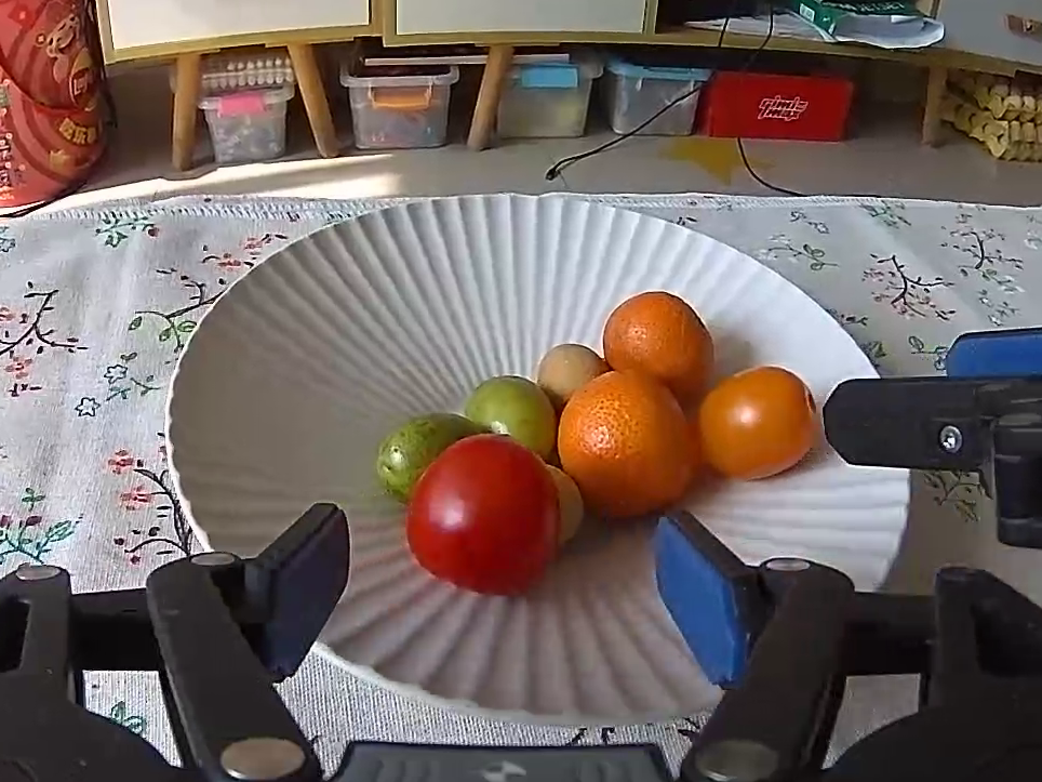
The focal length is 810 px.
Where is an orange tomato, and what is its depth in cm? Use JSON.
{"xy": [757, 418], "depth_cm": 20.6}
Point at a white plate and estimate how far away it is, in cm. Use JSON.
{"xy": [373, 325], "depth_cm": 26.1}
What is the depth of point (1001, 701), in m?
0.060
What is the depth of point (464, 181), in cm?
109.9
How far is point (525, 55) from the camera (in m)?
1.120
